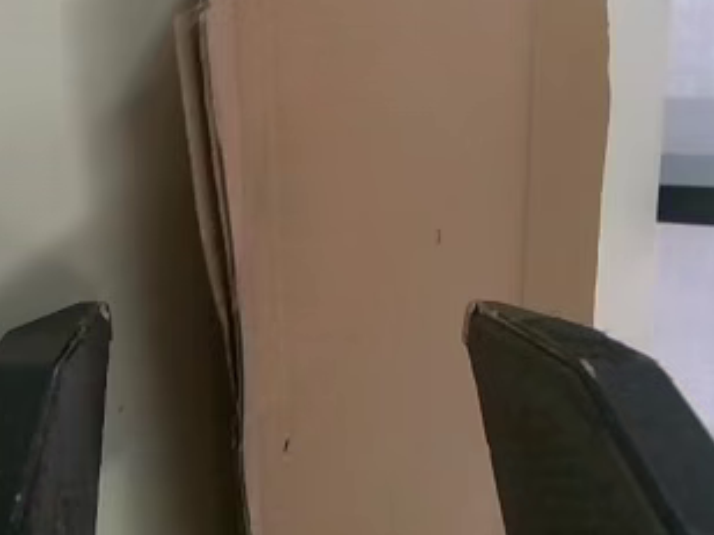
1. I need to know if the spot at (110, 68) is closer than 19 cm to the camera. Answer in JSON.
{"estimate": true}
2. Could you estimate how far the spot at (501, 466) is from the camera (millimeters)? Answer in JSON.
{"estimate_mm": 94}
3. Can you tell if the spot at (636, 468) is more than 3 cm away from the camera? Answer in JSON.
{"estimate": true}
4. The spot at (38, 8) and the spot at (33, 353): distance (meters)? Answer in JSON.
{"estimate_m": 0.04}
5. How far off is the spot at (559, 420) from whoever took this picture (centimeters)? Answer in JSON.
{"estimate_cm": 8}
